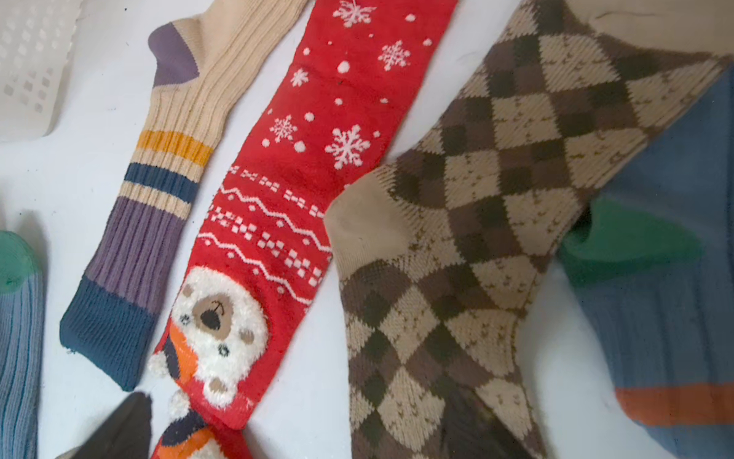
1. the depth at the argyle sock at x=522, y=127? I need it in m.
About 0.187 m.
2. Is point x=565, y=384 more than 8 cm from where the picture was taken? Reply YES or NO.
YES
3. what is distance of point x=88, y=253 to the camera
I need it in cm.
Roughly 25.3 cm.
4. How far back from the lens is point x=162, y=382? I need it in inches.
The depth is 8.7 in.
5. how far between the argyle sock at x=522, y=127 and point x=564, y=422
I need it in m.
The distance is about 0.106 m.
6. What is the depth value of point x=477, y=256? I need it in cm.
It's about 18.5 cm away.
